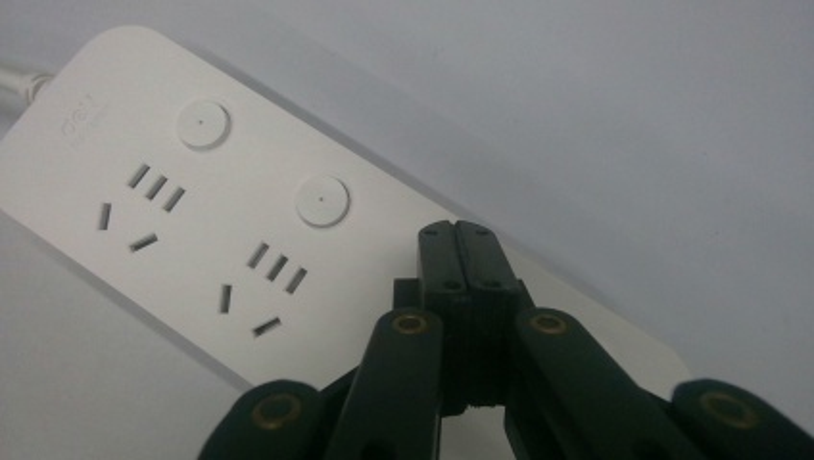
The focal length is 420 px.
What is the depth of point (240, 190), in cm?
11.6
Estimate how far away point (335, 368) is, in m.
0.108
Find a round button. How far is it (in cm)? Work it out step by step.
Location: (321, 200)
Opposite edges: (294, 201), (348, 201)
Size in the image = 348 − 294 = 54 px
Physical size ≈ 1.5 cm
Depth = focal length × physical size / size in the image = 420 × 1.5 / 54 = 11.7 cm
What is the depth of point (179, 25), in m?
0.158
